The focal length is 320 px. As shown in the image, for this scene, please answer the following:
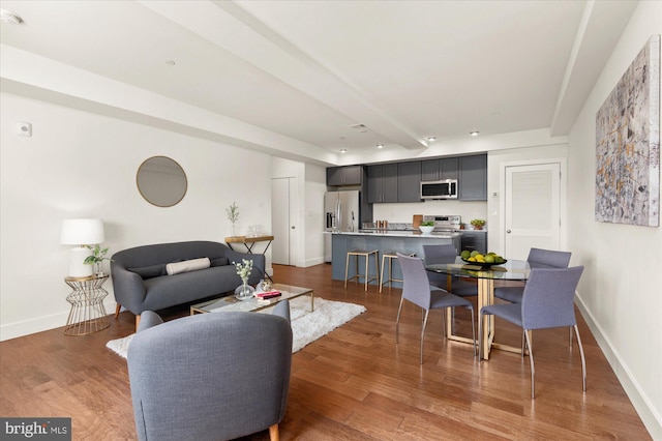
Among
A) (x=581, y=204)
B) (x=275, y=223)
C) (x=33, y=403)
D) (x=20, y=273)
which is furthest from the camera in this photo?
(x=275, y=223)

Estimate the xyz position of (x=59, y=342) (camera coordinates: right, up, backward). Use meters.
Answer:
(-2.68, -1.20, -3.11)

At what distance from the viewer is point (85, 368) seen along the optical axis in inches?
102

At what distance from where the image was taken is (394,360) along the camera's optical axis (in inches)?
105

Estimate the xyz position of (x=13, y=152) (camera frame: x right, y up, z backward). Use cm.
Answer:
(-325, 69, -323)

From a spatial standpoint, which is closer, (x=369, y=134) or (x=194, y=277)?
(x=194, y=277)

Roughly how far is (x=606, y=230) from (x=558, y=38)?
5.56ft

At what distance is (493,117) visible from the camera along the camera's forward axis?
189 inches

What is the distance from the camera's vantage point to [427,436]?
1771 mm

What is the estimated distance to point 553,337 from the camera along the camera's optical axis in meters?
3.14

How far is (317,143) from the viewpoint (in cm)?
650

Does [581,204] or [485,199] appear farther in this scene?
[485,199]

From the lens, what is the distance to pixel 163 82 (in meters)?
3.53

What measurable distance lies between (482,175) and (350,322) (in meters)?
4.35

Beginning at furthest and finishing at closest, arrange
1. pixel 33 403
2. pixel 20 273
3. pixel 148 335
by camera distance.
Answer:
pixel 20 273 > pixel 33 403 > pixel 148 335

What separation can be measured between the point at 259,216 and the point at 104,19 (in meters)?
3.93

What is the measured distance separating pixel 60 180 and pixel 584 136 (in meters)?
6.12

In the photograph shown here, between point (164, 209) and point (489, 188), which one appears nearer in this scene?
point (164, 209)

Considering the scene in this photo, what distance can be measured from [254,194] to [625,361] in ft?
17.5

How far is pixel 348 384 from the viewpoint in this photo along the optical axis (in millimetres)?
2311

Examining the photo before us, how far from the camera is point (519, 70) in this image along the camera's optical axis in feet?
10.6

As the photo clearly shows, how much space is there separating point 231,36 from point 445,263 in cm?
297

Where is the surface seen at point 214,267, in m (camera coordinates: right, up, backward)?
(-1.65, -0.67, -4.48)
